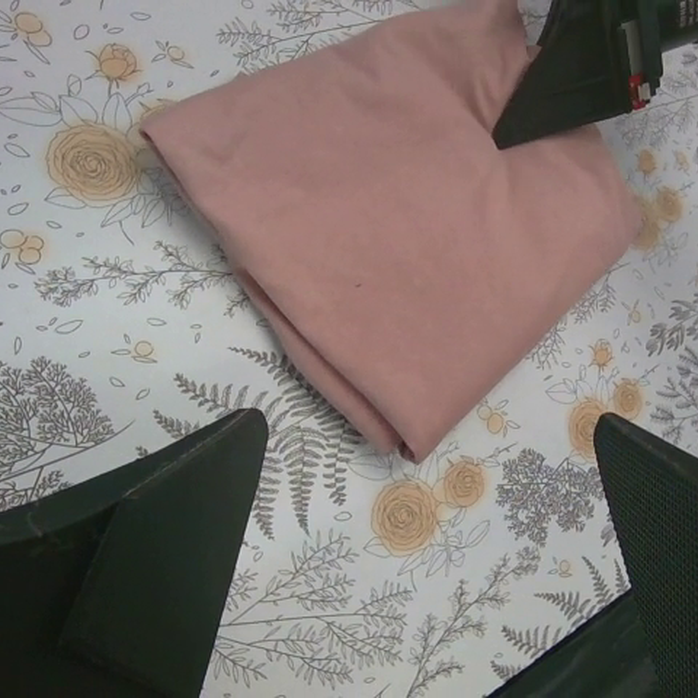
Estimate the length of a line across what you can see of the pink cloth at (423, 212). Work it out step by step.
True size ≈ 20.8 cm
Edge pixels: (319, 51), (519, 360)
Size in the image = √((519 - 319)² + (360 - 51)²) = 368 px
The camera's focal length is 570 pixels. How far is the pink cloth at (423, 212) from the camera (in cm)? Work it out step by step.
Distance from the camera = focal length × true size / size in the image = 570 × 20.8 / 368 = 32.2 cm
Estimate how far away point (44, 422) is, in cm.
24.5
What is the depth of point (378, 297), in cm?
29.9
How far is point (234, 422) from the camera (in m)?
0.132
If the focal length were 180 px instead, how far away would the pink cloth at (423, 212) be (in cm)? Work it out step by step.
Distance from the camera = focal length × true size / size in the image = 180 × 20.8 / 368 = 10.2 cm
